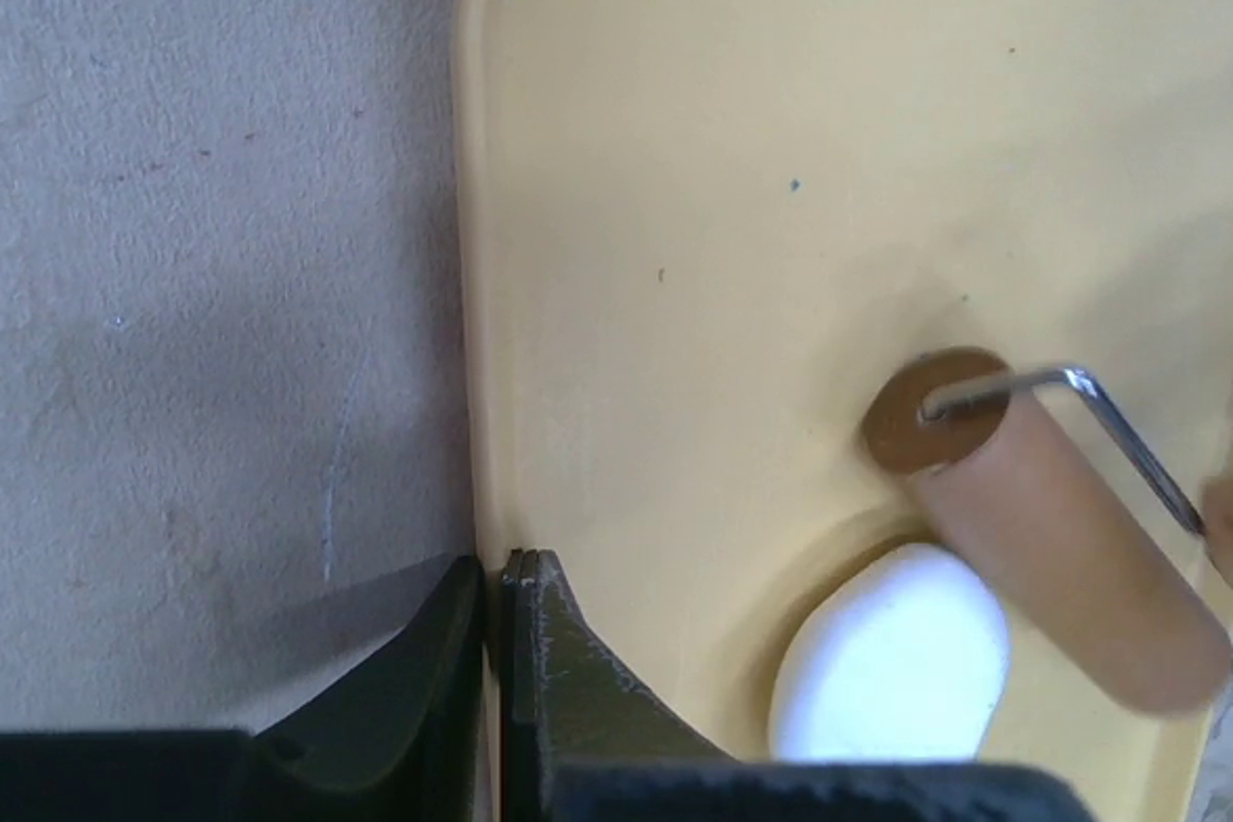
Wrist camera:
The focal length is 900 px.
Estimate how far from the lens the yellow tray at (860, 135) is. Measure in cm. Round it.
16
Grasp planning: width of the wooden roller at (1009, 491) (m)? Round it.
0.03
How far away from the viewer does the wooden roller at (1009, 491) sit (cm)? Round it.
17
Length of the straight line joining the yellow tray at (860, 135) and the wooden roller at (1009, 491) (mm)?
71
